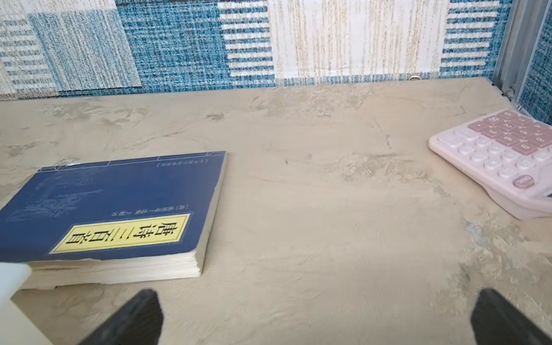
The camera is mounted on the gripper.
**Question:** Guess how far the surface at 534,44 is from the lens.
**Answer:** 37.7cm

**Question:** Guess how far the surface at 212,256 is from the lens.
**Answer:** 26.4cm

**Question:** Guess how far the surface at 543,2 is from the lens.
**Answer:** 34.7cm

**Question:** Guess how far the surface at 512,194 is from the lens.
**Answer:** 23.4cm

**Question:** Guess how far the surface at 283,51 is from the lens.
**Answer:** 46.2cm

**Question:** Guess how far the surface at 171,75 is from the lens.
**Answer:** 50.7cm

